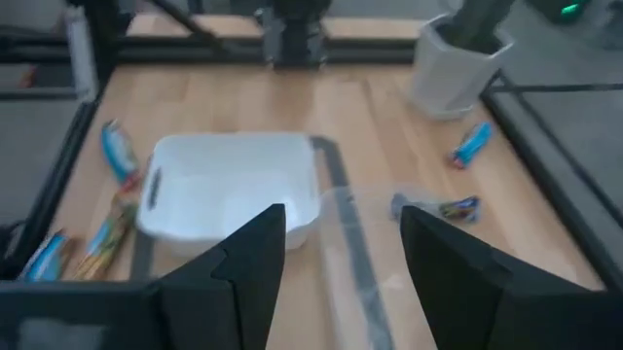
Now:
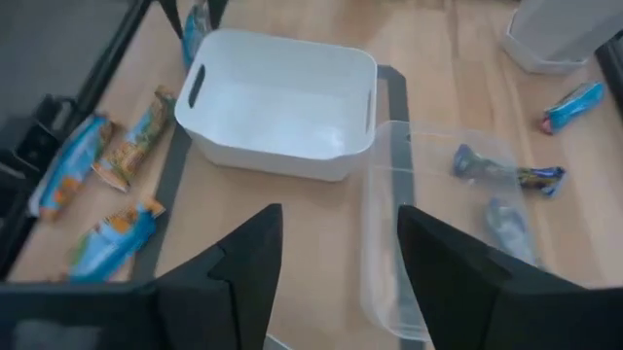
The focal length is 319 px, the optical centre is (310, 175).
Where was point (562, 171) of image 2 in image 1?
[476, 199]
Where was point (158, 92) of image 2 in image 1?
[115, 200]
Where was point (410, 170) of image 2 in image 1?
[358, 224]
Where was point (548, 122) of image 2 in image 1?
[458, 160]
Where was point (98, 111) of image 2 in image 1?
[53, 230]
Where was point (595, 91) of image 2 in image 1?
[485, 129]
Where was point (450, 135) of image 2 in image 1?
[384, 186]
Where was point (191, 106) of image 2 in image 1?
[151, 207]
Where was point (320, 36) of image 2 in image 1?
[258, 119]
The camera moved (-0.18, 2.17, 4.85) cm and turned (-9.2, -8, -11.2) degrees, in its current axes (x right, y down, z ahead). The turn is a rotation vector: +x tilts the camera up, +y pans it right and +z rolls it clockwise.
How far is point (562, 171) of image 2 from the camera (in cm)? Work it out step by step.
Same point in image 1: (476, 199)
Lens distortion: small
With the camera's turn undone = (476, 199) rotated by (9.2, 8, 11.2) degrees = (532, 187)
Parallax in x = 532 - 562 = -30 px
Pixels from centre = 532 - 310 = 222 px
Depth = (focal length * move right - pixels from centre * move ahead) / parallax = (319 * (-0.18) - 222 * 4.85) / (-30) = (-57.42 - 1076.7) / (-30) = -1134.12 / (-30) = 37.8 cm
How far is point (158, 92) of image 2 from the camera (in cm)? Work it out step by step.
Same point in image 1: (115, 200)
Lens distortion: small
With the camera's turn undone = (115, 200) rotated by (9.2, 8, 11.2) degrees = (174, 117)
Parallax in y = 117 - 92 = 25 px
Pixels from centre = 117 - 175 = -58 px
Depth = (focal length * move down - pixels from centre * move ahead) / parallax = (319 * 2.17 - (-58) * 4.85) / 25 = (692.23 - (-281.3)) / 25 = 973.53 / 25 = 38.9 cm
